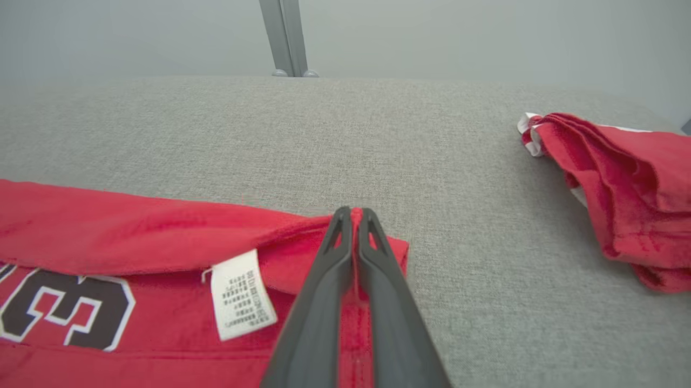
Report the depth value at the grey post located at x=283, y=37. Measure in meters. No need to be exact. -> Depth: 0.56 meters.
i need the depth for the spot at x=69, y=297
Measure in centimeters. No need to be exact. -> I'd estimate 14 centimeters.
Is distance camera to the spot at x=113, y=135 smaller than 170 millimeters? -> No
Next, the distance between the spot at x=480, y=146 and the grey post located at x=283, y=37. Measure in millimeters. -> 508 millimeters
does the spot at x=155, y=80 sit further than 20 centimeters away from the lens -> Yes
